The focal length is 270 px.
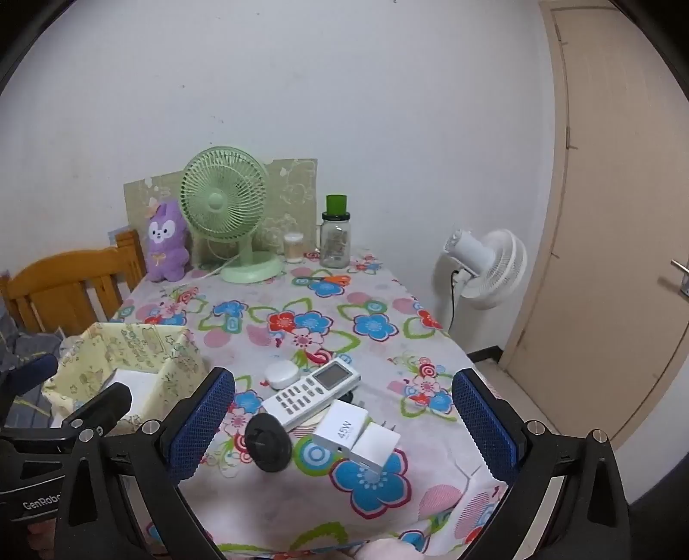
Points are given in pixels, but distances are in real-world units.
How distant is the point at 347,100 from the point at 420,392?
745mm

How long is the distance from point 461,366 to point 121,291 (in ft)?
3.235

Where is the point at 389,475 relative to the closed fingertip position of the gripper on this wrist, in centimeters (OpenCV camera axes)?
(4.9, 15.5, 10.2)

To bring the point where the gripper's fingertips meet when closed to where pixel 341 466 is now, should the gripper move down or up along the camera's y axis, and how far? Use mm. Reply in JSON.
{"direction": "down", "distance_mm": 148}

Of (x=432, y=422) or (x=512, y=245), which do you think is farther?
(x=512, y=245)

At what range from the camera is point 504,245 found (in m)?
0.720

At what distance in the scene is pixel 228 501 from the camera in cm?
19.1

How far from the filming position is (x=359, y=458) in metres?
0.238

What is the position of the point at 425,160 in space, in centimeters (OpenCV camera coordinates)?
(26.7, -43.5, 74.8)

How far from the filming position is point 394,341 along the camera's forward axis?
1.425 ft

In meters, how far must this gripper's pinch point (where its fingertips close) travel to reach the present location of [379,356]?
0.285

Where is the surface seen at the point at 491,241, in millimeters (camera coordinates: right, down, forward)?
(504, -183, 781)

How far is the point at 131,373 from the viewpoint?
310 mm

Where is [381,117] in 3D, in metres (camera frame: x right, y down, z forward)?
(0.115, -0.525, 0.653)

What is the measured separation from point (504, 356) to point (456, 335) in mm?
434

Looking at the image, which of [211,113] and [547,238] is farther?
[547,238]

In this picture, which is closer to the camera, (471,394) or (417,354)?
(471,394)

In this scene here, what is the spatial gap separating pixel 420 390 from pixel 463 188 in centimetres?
77.7

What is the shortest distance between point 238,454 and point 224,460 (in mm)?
19

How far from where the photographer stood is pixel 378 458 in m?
0.231

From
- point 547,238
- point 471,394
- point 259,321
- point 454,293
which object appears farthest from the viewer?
point 547,238

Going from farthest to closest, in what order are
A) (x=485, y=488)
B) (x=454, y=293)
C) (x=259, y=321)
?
(x=454, y=293) → (x=259, y=321) → (x=485, y=488)

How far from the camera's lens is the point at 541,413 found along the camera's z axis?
1.002 meters

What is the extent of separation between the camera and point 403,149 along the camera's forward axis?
2.353 feet

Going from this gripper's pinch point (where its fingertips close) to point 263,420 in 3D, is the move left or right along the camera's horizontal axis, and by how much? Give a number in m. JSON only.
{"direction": "left", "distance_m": 0.089}

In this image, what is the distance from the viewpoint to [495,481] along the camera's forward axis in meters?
0.205

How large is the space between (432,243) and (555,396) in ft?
3.302
